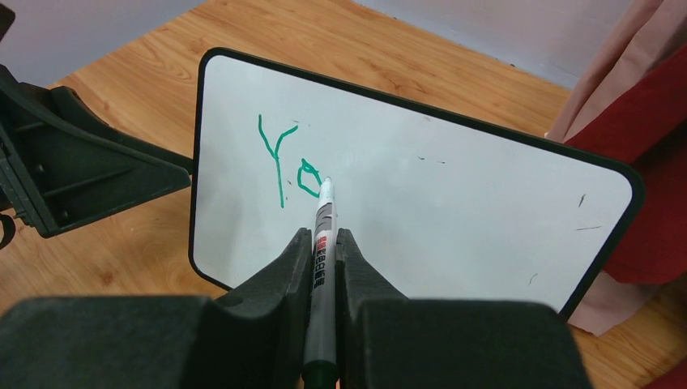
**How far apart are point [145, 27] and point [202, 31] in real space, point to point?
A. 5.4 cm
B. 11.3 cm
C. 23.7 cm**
B. 11.3 cm

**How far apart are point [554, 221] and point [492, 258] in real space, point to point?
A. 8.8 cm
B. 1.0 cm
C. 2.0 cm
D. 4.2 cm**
D. 4.2 cm

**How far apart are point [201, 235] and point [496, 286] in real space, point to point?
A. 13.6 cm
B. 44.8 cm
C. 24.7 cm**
C. 24.7 cm

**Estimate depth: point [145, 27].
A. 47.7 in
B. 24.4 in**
B. 24.4 in

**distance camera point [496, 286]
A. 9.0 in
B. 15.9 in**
A. 9.0 in

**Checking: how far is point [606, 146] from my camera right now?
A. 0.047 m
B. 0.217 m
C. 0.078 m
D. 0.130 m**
B. 0.217 m

